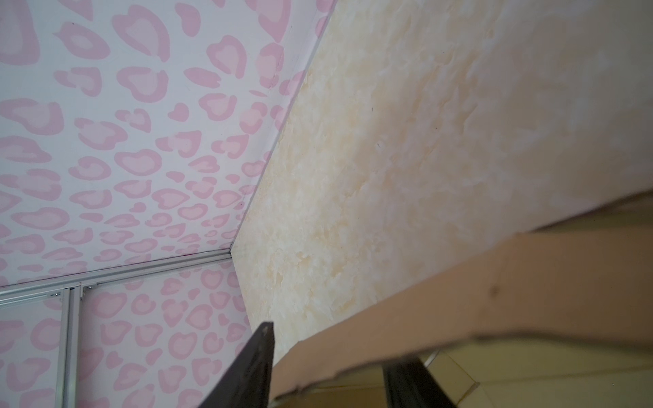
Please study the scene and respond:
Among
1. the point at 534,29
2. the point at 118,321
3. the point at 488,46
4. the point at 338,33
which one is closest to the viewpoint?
the point at 534,29

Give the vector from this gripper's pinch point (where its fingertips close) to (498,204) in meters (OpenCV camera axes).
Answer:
(0.161, -0.051, 0.116)

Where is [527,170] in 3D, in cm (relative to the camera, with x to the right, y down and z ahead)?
(17.2, -2.8, 19.4)

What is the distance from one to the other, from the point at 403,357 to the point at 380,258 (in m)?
0.249

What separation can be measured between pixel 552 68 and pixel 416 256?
197 mm

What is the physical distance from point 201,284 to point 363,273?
65.8 cm

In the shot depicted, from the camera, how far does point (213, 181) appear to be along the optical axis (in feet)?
1.876

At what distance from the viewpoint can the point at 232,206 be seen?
67.7cm

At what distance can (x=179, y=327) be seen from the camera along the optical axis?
0.678m

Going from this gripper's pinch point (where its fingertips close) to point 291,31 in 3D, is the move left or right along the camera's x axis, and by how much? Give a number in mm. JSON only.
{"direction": "left", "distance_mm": 55}

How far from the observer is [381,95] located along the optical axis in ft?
0.982

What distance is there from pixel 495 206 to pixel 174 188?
60.9 centimetres

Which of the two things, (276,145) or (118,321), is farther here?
(118,321)

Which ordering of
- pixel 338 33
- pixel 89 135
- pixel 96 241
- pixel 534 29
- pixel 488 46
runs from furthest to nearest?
1. pixel 96 241
2. pixel 89 135
3. pixel 338 33
4. pixel 488 46
5. pixel 534 29

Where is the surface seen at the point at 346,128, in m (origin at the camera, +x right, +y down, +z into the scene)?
(0.034, -0.110, 0.350)

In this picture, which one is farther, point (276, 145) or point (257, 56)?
point (276, 145)

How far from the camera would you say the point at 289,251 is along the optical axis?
49.8 centimetres

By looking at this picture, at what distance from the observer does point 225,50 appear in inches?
14.52

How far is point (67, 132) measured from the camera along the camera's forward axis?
1.198 ft

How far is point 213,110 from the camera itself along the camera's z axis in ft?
1.432

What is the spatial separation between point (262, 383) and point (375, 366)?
3.9cm

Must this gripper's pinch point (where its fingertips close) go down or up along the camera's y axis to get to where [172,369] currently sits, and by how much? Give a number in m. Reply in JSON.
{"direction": "down", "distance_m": 0.366}

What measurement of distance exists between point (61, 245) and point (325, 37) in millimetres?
707

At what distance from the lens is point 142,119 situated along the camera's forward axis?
0.397 metres

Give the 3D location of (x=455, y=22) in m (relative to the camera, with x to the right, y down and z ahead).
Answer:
(0.132, -0.172, 0.229)

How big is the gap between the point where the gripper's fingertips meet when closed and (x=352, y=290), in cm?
27.7

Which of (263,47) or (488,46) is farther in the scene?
(263,47)
